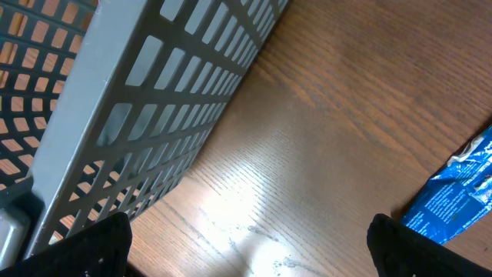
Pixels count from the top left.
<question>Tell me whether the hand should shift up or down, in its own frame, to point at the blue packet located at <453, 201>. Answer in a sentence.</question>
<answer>Move down.</answer>
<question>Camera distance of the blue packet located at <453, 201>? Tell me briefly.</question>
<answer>Roughly 10.8 inches from the viewpoint.</answer>
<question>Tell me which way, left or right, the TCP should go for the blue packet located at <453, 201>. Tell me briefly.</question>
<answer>Right, I think.</answer>
